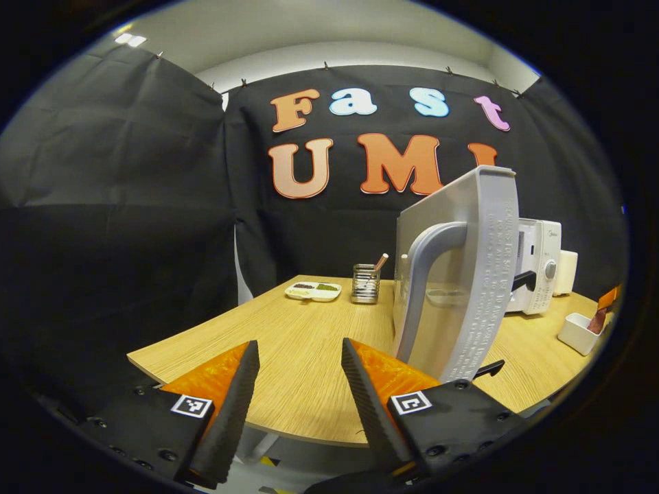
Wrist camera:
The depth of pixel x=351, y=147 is 90.7 centimetres.
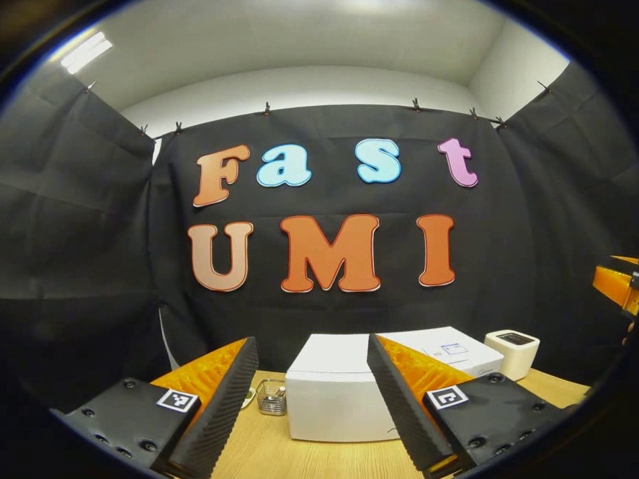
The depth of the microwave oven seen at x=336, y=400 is 30.5 centimetres.
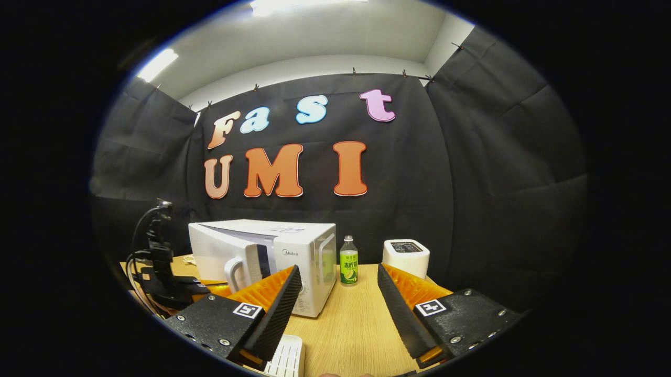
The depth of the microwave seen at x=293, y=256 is 29.0 centimetres.
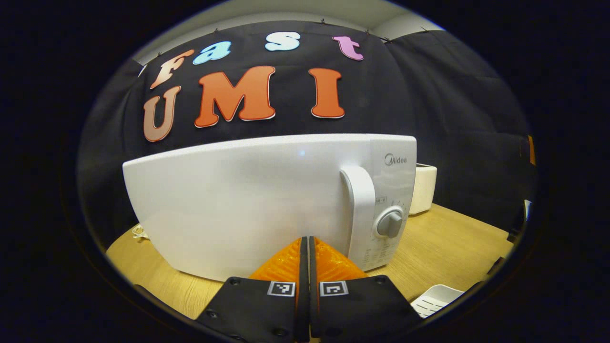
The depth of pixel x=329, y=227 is 14.9 centimetres.
